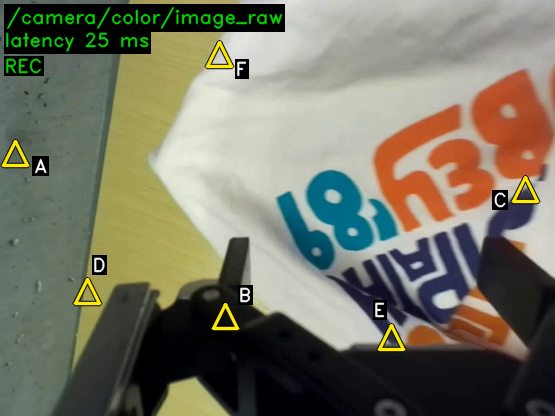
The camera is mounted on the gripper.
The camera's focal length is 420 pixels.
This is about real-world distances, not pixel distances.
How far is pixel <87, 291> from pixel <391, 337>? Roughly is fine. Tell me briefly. Estimated: 44 cm.
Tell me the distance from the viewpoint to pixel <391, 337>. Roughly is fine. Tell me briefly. Looks like 25 cm.
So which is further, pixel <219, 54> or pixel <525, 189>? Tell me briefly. Farther: pixel <219, 54>
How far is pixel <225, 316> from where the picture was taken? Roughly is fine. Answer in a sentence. I'd say 11 cm.
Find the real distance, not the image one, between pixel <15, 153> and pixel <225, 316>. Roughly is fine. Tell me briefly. 37 cm
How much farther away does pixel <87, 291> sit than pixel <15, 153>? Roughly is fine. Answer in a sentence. I'd say 17 cm.
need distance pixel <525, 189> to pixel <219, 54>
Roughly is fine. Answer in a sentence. It's about 19 cm.
